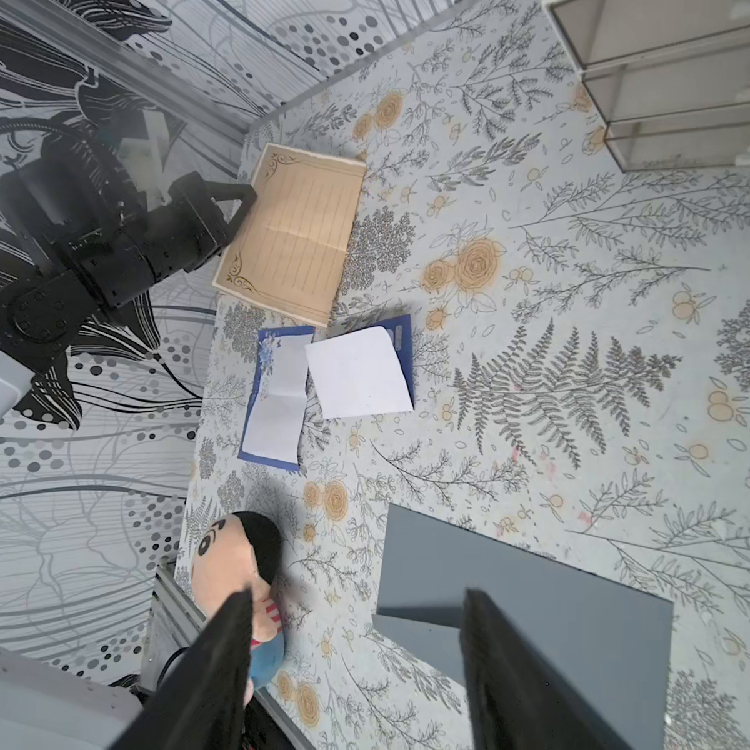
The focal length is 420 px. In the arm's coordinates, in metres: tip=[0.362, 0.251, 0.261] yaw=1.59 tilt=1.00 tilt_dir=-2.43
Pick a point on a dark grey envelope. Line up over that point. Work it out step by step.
Dark grey envelope: at (597, 626)
Going straight down, the gripper lands at: (632, 535)
Offset right in the image ≈ -0.027 m
Offset up in the image ≈ -0.054 m
Image right, in the arm's axes = (cos(yaw), sin(yaw)) = (cos(1.59), sin(1.59)) = (-0.019, 1.000)
Image up, in the arm's axes = (-sin(yaw), cos(yaw)) = (-1.000, -0.019)
Move = offset right × image right + offset up × image up = -0.027 × (-0.019, 1.000) + (-0.054) × (-1.000, -0.019) = (0.055, -0.026) m
Target = tip + move = (0.362, 0.251) + (0.055, -0.026) = (0.417, 0.225) m
Distance to move = √(0.055² + (-0.026)²) = 0.061 m
Lined up to begin with (within 0.02 m)? 0.061 ≥ 0.02, so no
